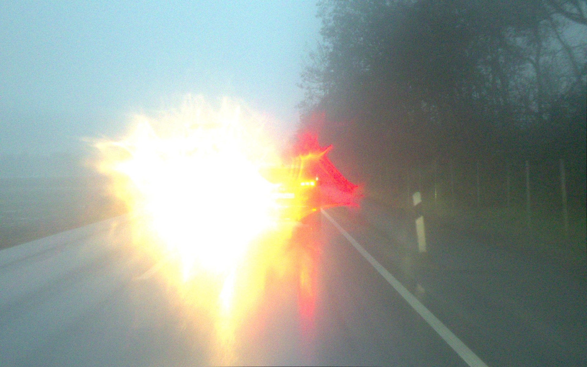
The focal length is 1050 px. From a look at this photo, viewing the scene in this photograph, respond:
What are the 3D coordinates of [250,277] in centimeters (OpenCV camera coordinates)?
(-89, 211, 2267)

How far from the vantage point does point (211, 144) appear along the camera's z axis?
186 feet

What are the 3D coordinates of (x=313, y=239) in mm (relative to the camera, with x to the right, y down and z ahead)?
(475, 1282, 22781)

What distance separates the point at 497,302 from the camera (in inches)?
517

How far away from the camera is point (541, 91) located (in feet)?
101

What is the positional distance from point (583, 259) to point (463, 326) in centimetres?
932

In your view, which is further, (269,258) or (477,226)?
(477,226)

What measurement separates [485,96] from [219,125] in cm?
2599

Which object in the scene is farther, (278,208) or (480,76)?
(480,76)

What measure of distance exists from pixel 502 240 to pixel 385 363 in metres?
15.8

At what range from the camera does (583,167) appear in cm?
2580

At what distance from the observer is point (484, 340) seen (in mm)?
8712

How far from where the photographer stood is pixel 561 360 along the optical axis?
346 inches

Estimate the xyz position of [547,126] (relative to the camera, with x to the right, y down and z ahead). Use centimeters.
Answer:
(741, -154, 3031)

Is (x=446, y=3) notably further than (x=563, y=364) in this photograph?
Yes

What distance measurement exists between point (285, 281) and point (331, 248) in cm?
122

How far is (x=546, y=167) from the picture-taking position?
27.3 metres

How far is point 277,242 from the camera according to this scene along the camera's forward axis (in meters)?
22.8

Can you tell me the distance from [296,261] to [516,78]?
505 inches

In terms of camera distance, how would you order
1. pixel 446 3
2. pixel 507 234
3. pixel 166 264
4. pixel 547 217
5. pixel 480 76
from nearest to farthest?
pixel 166 264, pixel 446 3, pixel 507 234, pixel 547 217, pixel 480 76

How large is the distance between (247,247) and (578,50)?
17.1 metres

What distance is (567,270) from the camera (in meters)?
17.7

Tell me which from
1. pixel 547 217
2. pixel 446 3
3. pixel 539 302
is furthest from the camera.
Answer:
pixel 547 217
